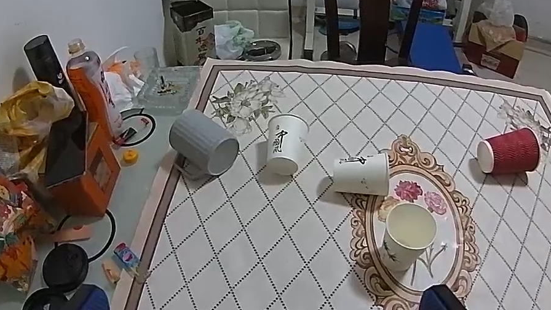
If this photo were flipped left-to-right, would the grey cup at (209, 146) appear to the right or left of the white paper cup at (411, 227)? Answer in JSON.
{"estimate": "right"}
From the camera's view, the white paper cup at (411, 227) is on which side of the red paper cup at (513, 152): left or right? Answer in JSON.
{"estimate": "left"}
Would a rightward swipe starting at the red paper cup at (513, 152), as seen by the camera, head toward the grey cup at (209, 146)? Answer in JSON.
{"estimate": "no"}
